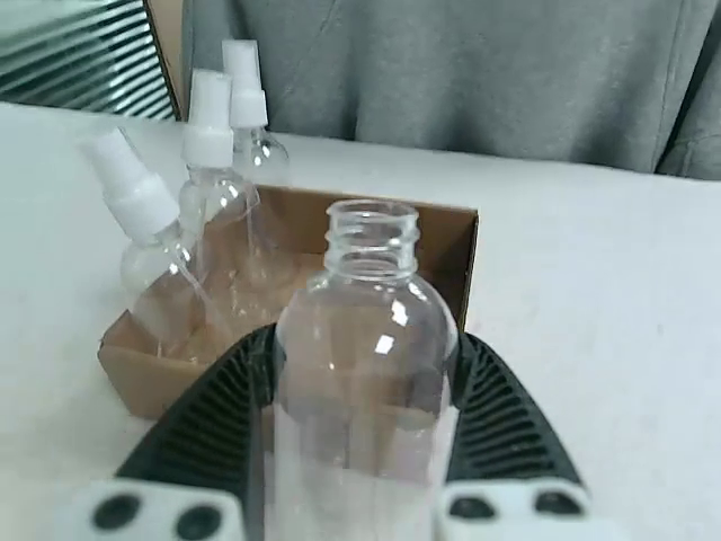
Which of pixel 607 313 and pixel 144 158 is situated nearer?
pixel 607 313

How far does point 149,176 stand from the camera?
18.3 cm

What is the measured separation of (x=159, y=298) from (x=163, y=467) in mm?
135

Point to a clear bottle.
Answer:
(363, 372)

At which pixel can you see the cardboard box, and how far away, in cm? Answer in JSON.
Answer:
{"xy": [168, 367], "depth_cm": 21.1}

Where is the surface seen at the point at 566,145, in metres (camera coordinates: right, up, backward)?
(0.163, 0.104, -0.425)

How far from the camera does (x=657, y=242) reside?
355mm

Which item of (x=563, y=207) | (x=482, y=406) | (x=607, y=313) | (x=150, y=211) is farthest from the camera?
(x=563, y=207)

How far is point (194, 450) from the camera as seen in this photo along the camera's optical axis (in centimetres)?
8.7

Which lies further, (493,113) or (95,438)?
(493,113)

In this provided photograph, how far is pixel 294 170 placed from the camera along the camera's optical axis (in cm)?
44.9

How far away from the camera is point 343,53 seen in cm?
42.4

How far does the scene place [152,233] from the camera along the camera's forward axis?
18.4 cm

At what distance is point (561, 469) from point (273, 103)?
1.524ft

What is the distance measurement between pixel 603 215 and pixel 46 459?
380mm

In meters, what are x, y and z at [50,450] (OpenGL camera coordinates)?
(-0.155, -0.086, -0.245)

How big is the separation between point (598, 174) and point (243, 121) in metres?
0.308

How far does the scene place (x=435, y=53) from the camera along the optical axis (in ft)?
1.314

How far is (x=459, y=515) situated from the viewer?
0.237ft
